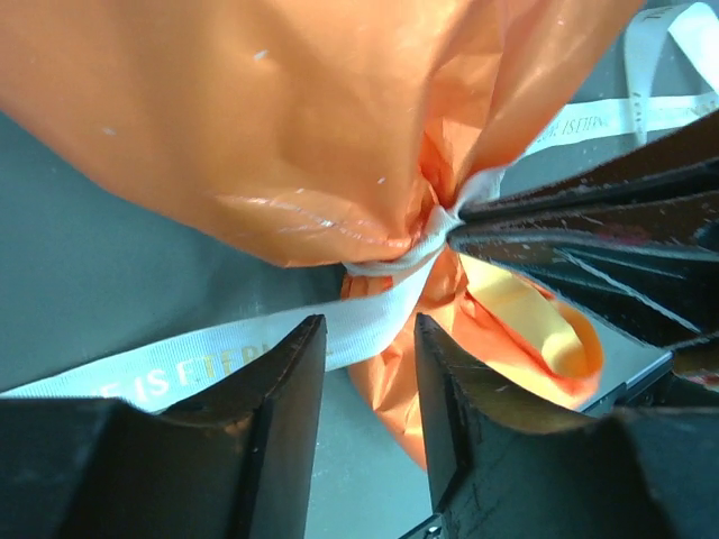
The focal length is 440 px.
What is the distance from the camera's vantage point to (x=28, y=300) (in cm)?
13.9

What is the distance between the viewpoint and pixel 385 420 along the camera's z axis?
185mm

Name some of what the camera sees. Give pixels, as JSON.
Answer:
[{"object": "paper", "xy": [281, 112]}]

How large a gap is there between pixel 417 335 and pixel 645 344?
0.259 feet

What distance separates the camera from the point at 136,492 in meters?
0.039

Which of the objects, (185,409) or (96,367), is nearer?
(185,409)

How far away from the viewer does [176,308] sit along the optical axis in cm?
16.7

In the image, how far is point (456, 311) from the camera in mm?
180

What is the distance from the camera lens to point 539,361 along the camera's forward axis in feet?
0.607

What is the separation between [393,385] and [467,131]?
0.104 meters

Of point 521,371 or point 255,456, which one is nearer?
point 255,456

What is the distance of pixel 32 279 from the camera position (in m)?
0.139

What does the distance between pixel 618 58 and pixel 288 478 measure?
13.54 inches

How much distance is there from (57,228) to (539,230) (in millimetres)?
151

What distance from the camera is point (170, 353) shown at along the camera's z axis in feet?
0.550

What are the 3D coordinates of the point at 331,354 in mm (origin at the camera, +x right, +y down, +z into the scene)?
(-13, 33, 170)

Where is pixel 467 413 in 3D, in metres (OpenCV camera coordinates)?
(0.017, 0.024, 0.072)

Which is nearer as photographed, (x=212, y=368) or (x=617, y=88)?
(x=212, y=368)
